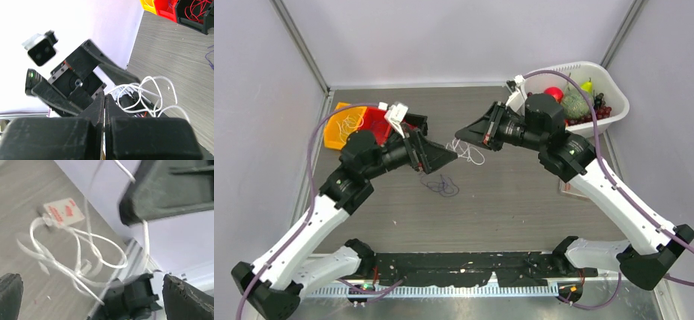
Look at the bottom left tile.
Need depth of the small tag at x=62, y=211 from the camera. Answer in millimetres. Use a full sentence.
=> The range from the camera to the small tag at x=62, y=211 is 658 millimetres.
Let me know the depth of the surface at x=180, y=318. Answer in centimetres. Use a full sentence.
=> The z-distance from the camera to the surface at x=180, y=318 is 11.9 centimetres.
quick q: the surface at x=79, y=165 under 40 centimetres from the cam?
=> no
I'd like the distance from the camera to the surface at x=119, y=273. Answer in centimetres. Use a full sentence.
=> The camera sees the surface at x=119, y=273 at a depth of 74.2 centimetres.
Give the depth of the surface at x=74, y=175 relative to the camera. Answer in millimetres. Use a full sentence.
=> Seen from the camera, the surface at x=74, y=175 lies at a depth of 840 millimetres.
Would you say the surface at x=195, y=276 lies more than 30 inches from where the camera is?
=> no
